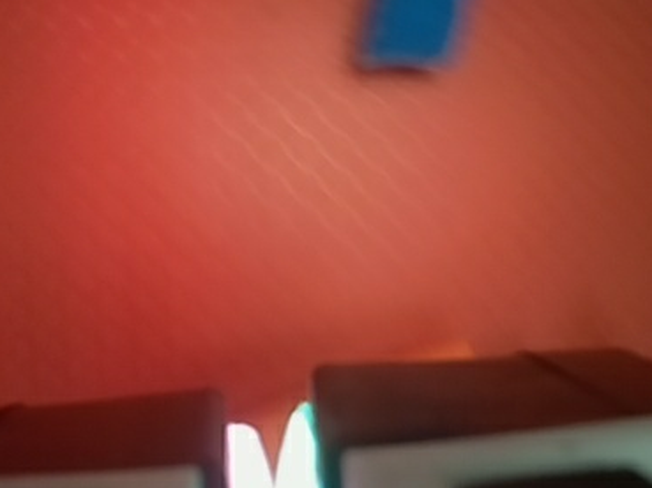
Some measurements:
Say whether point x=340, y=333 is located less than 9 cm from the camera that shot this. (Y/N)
N

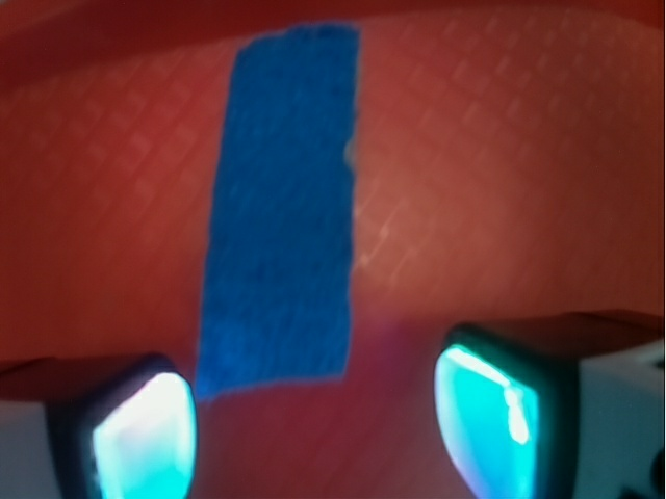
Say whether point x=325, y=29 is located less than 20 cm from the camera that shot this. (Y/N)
Y

